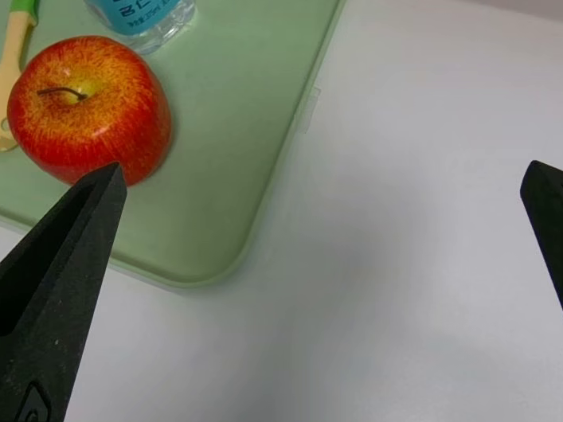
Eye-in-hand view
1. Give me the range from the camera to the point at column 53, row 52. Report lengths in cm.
25.5 centimetres
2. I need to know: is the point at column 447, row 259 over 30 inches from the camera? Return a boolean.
False
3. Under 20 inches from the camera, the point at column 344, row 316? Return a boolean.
True
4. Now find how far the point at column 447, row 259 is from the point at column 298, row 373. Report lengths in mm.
99 millimetres
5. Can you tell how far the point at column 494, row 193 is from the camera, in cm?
28.3 centimetres
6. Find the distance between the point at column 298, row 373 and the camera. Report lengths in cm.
26.8 centimetres
